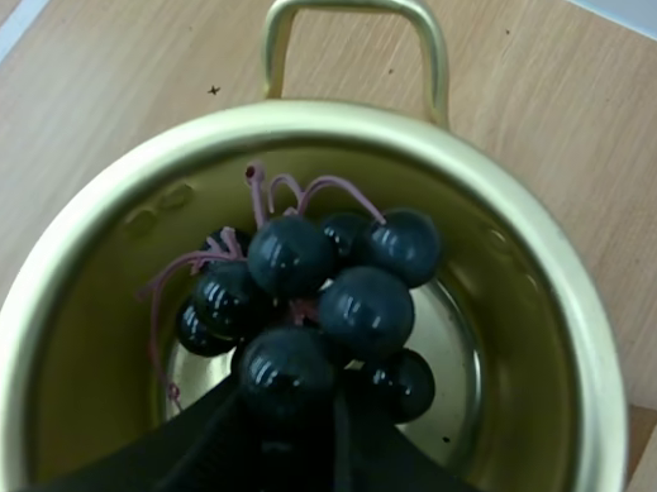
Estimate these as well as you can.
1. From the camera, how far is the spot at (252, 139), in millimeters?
Roughly 142 mm.
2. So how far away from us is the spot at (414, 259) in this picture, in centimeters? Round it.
Roughly 12 cm.
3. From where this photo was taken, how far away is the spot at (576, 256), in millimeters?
Roughly 123 mm.
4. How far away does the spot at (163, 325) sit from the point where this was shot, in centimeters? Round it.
Roughly 18 cm.
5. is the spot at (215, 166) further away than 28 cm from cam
Nope.
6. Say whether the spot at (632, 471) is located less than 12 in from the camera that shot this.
Yep.
